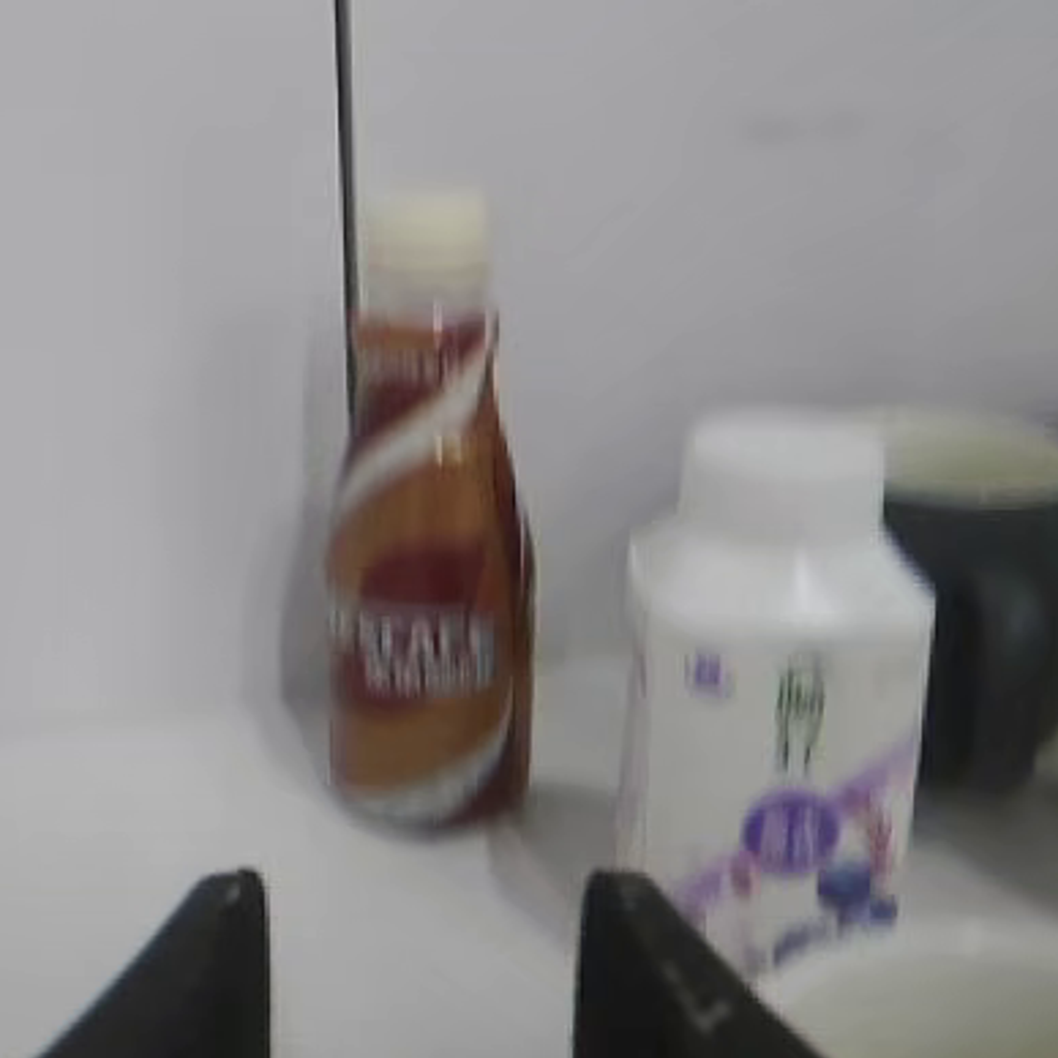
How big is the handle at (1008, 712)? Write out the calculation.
Actual size ~ 5.4 cm
Endpoints: (1007, 789), (1010, 574)
Size in pixels = sqrt((1010 - 1007)**2 + (789 - 574)**2) = 215 px
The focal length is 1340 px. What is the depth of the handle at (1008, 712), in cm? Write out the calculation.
Depth = focal length * actual size / size in pixels = 1340 * 5.4 / 215 = 33.7 cm
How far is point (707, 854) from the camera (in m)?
0.280
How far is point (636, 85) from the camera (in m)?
0.394
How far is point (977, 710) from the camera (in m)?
0.336
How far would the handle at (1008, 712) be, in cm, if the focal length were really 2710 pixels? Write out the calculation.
Depth = focal length * actual size / size in pixels = 2710 * 5.4 / 215 = 68.1 cm
